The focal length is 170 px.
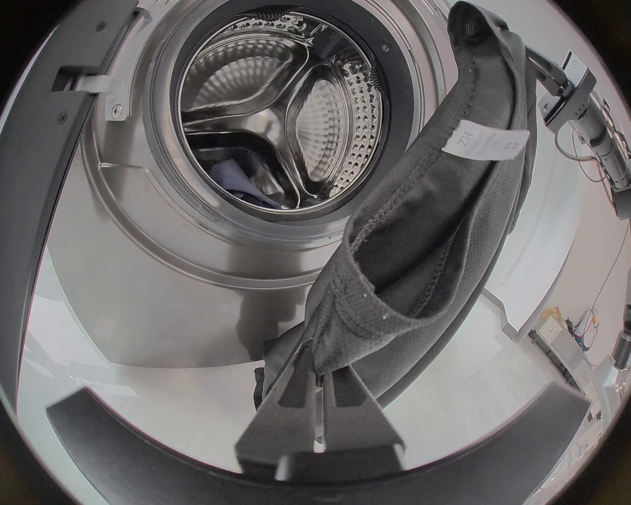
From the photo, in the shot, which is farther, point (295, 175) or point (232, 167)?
point (295, 175)

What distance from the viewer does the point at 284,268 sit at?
0.758ft

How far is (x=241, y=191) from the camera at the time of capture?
0.24m

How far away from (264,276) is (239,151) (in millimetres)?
327

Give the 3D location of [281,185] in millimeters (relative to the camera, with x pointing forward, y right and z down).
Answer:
(450, -95, -185)

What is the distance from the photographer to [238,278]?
7.93 inches

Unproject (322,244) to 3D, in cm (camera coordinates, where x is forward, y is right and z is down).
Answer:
(23.3, 0.9, -1.1)

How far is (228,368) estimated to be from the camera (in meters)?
0.27

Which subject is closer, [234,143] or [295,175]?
[234,143]

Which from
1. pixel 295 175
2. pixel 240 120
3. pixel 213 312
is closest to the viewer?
pixel 213 312

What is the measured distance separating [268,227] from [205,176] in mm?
103

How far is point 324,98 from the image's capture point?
0.36 m

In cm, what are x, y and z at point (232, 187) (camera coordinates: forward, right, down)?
(22.5, -12.1, -9.4)

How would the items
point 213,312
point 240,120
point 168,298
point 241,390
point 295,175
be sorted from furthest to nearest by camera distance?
point 295,175
point 240,120
point 241,390
point 213,312
point 168,298

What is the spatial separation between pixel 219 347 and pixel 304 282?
18.3 cm

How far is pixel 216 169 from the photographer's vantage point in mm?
248

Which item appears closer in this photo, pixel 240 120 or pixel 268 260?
pixel 268 260

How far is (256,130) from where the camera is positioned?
1.084 feet

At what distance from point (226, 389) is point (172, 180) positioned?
0.33 metres

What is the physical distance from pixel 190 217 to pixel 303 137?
14.79 inches

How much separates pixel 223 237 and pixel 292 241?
0.258 ft

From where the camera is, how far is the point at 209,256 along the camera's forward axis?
0.572 ft

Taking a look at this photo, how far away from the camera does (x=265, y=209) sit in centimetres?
23.9
